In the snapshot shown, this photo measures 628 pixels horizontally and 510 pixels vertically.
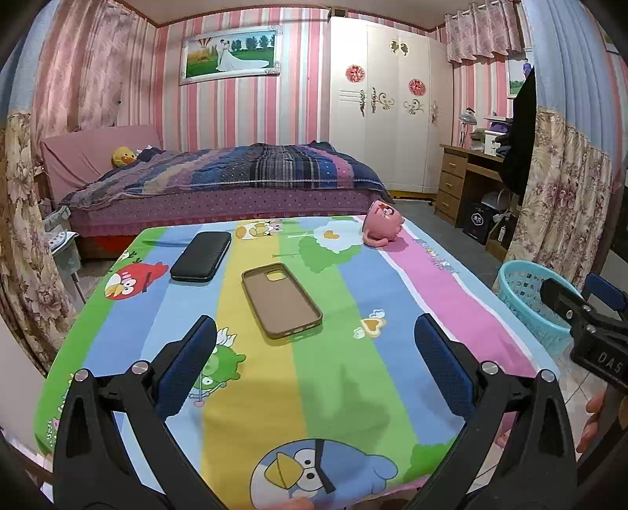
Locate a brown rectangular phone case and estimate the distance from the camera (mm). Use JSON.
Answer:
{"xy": [281, 300], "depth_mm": 329}

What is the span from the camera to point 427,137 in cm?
243.5

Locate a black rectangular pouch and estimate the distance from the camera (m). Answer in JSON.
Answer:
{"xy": [201, 256], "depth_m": 0.403}

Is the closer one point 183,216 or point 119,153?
point 183,216

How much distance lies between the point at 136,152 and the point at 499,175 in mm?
3339

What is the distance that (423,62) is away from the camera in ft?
6.57

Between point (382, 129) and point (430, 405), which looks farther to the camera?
point (382, 129)

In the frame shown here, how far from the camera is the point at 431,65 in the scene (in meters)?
2.01

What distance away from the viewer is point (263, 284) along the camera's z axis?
36.1 cm

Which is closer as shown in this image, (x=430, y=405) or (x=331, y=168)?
(x=430, y=405)

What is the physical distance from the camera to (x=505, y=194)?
148.1 centimetres

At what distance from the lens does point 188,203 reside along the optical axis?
1.14 meters

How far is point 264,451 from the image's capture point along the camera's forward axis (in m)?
0.15

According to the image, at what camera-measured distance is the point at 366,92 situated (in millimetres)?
2159

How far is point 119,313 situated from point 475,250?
2.04 m

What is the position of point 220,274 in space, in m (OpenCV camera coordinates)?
(-0.155, 0.041, 0.382)

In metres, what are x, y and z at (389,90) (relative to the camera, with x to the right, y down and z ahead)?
(0.837, -1.755, 2.163)

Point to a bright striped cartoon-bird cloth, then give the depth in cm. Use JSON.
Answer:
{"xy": [275, 392], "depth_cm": 20.7}

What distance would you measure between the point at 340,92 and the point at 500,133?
1.64m

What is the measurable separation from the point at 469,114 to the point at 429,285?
7.507 ft

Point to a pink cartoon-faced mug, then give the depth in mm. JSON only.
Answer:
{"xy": [383, 226], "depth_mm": 479}
